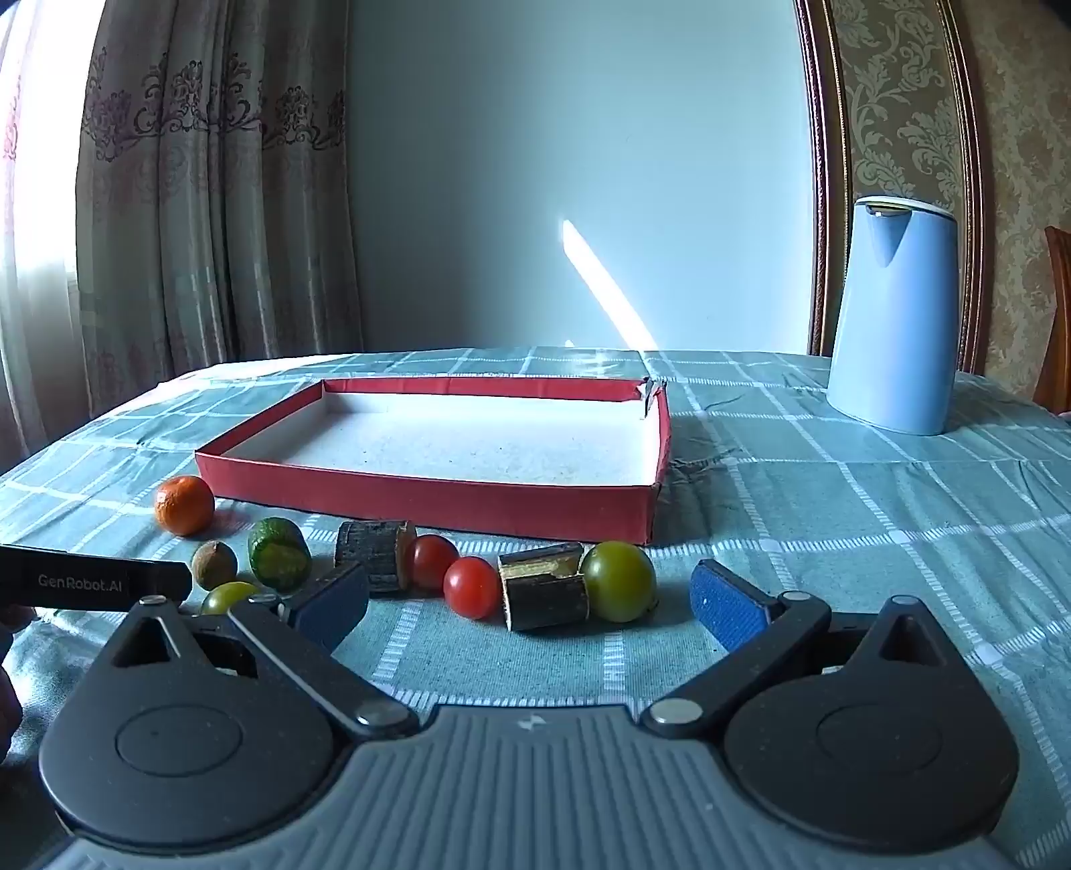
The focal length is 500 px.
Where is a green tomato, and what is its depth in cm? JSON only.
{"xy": [619, 572], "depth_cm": 19.5}
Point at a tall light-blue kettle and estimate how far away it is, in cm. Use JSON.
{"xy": [897, 327], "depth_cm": 37.0}
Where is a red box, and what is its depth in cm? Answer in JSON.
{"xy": [526, 457], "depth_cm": 36.2}
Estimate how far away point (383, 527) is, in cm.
22.5
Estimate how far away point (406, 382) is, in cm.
45.4
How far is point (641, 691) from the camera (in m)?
0.17
